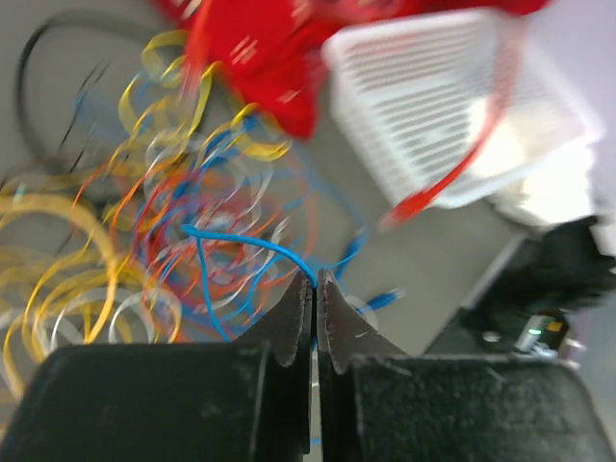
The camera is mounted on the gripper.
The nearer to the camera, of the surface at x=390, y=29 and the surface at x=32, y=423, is the surface at x=32, y=423.
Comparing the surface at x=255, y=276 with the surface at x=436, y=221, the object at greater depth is the surface at x=436, y=221.
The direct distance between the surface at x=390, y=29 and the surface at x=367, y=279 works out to 337 mm.
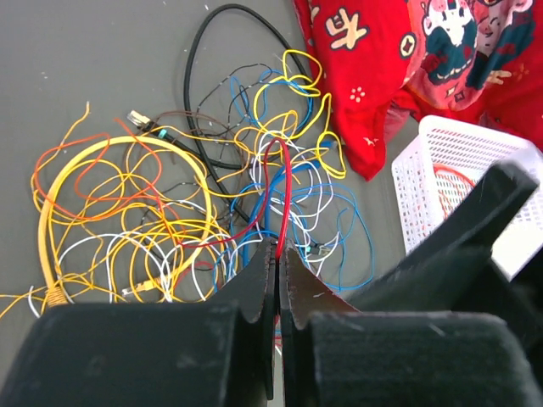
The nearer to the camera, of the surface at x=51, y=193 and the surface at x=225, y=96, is the surface at x=51, y=193.
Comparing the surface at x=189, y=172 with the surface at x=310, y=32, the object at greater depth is the surface at x=310, y=32.
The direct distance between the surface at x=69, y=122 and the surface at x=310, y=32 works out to 397 mm.
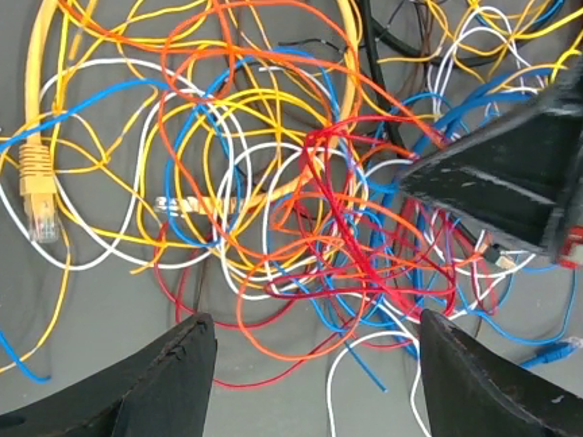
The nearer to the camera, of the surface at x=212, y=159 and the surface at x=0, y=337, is the surface at x=0, y=337.
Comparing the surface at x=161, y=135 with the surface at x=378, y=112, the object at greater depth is the surface at x=378, y=112.
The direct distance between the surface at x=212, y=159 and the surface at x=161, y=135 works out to 29 mm.
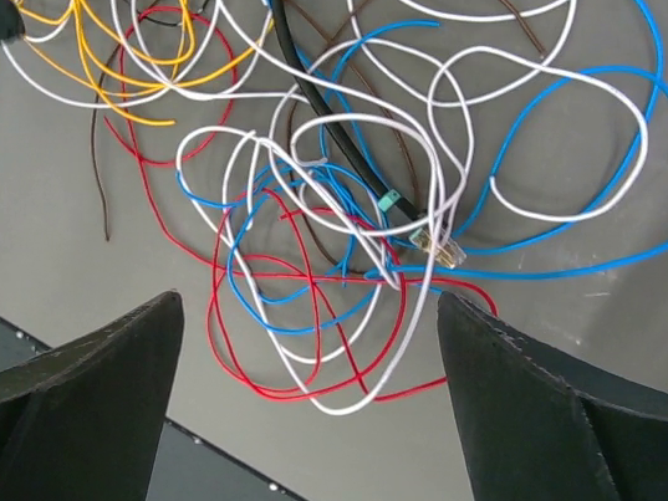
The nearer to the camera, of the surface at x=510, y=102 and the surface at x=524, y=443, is the surface at x=524, y=443.
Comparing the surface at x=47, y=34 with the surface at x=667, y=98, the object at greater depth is the surface at x=47, y=34.
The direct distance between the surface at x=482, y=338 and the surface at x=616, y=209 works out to 130 mm.
